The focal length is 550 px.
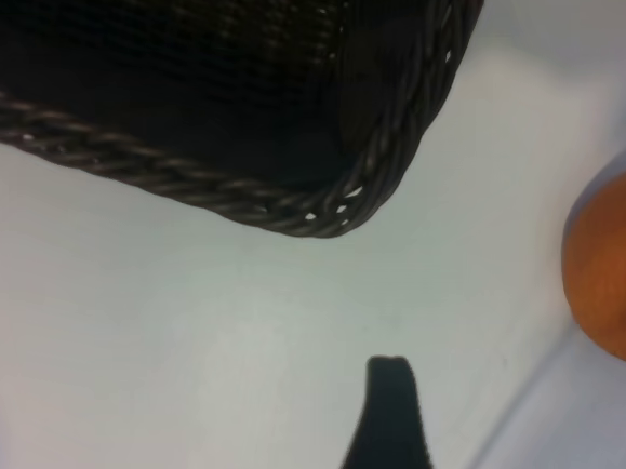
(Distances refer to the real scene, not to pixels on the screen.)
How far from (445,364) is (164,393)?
13.5 cm

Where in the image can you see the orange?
[611,264]

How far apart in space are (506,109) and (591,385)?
136mm

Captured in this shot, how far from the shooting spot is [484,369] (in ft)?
0.874

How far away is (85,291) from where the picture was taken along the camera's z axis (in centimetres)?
26.6

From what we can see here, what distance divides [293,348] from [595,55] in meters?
0.189

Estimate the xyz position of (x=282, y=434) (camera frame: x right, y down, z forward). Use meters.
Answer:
(-0.015, 0.097, 0.270)

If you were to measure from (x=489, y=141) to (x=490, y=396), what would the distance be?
120 millimetres

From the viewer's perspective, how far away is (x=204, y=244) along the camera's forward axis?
0.862ft

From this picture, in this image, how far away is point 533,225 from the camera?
0.844 ft

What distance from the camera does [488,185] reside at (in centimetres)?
25.6

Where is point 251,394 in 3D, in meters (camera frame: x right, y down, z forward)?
(-0.030, 0.077, 0.268)

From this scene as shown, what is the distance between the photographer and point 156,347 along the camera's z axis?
0.877 feet

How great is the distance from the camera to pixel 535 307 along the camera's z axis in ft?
0.860

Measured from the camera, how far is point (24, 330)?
10.57 inches
